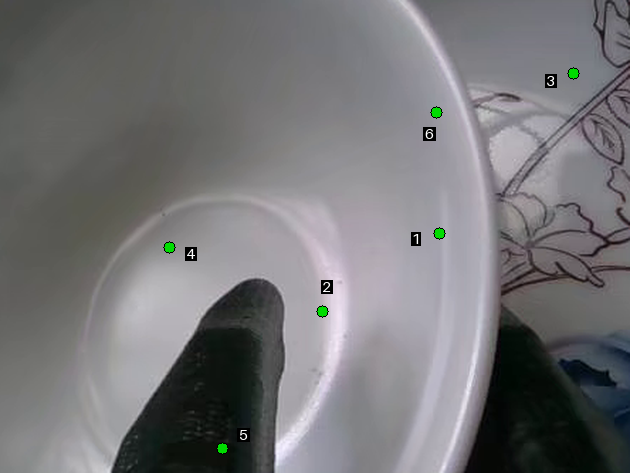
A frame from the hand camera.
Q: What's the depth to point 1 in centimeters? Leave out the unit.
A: 8.5
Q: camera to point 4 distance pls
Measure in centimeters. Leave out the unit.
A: 14.8
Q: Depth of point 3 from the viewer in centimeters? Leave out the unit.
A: 12.4
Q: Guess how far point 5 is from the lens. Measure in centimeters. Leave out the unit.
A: 5.9
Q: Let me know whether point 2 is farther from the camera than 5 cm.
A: Yes
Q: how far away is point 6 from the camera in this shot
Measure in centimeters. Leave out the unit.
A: 7.9
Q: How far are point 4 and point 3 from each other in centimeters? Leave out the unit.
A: 10.3
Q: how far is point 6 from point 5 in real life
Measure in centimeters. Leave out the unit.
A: 5.1
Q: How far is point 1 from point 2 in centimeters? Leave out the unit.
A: 4.8
